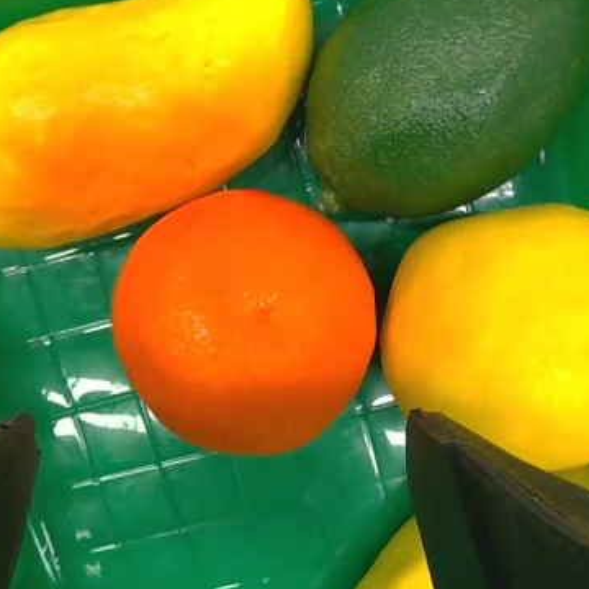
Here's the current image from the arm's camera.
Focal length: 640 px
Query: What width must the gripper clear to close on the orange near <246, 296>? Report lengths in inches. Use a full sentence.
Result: The physical width of the orange near <246, 296> comes out to 2.8 inches.
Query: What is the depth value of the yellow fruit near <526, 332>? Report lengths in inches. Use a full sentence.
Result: The picture puts the yellow fruit near <526, 332> at a depth of 6.0 inches.
